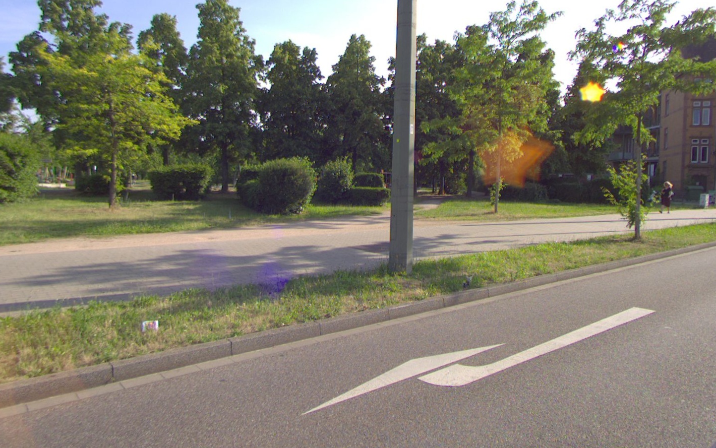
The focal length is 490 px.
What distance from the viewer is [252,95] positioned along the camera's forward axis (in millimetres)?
31522

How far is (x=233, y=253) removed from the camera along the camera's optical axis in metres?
9.11

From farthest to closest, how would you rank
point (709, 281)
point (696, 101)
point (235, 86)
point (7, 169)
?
point (696, 101), point (235, 86), point (7, 169), point (709, 281)

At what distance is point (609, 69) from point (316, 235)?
913 cm

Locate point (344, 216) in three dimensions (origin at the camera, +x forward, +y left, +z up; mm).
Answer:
(18600, 499, 287)

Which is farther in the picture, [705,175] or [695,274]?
[705,175]

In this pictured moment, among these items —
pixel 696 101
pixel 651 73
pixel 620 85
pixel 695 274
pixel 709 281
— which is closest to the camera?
pixel 709 281

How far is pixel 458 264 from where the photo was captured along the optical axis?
28.9 feet

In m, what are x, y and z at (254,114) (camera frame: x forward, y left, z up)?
(34.05, 7.32, 7.44)

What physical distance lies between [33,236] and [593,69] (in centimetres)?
1463

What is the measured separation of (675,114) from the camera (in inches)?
2145

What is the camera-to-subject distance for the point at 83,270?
23.7 ft

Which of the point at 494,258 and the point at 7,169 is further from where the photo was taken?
the point at 7,169

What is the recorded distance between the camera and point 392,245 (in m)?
8.11

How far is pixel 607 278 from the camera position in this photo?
8529 mm

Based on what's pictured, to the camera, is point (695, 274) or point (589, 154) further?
point (589, 154)

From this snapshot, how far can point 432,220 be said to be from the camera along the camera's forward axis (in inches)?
687

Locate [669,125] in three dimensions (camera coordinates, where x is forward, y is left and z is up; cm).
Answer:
(5709, -3579, 1090)

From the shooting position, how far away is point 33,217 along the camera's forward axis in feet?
45.9

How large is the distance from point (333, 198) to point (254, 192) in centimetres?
636

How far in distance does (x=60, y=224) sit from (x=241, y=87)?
24.3m

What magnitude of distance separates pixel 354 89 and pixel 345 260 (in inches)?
1096

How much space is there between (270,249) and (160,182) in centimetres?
1818
